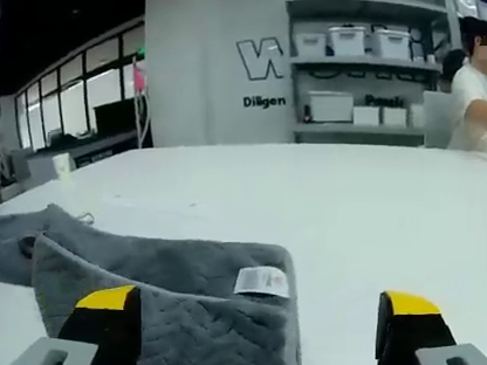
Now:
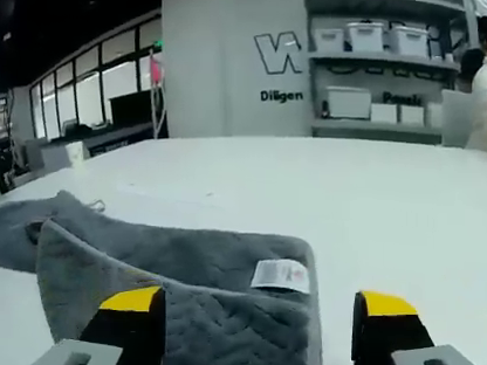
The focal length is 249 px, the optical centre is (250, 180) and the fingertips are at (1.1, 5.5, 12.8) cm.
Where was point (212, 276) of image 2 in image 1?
[198, 285]
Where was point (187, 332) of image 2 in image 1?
[177, 337]
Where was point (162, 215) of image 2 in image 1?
[147, 226]
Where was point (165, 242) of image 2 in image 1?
[152, 253]
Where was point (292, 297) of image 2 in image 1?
[271, 302]
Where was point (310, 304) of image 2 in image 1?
[289, 308]
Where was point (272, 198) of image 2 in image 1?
[253, 206]
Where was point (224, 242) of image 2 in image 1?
[208, 252]
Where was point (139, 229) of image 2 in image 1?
[128, 241]
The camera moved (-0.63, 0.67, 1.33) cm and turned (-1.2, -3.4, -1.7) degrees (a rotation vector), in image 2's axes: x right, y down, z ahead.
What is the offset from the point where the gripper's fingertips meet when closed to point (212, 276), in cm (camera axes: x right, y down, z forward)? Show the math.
Match in image 1: (198, 285)
Lens distortion: small
Without the rotation = (198, 285) rotated by (1.2, 3.4, 1.7) degrees = (211, 276)
Disparity in x = 211 - 212 = -1 px, too small to triangulate
Depth ~ 21.5 cm
Right of the camera ~ -3.5 cm
Down from the camera ~ 8.8 cm
From the fingertips = (right, down, depth) - fingertips = (-3.5, 8.8, 21.5) - (1.1, 5.5, 12.8) = (-4.6, 3.3, 8.7) cm
Between the fingers? no
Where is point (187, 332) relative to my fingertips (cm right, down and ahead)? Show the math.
Match in image 1: (177, 337)
Lens distortion: too large to triangulate
Depth ~ 14.4 cm
Right of the camera ~ -4.3 cm
Down from the camera ~ 10.5 cm
From the fingertips = (right, down, depth) - fingertips = (-4.3, 10.5, 14.4) - (1.1, 5.5, 12.8) = (-5.4, 5.0, 1.6) cm
Between the fingers? no
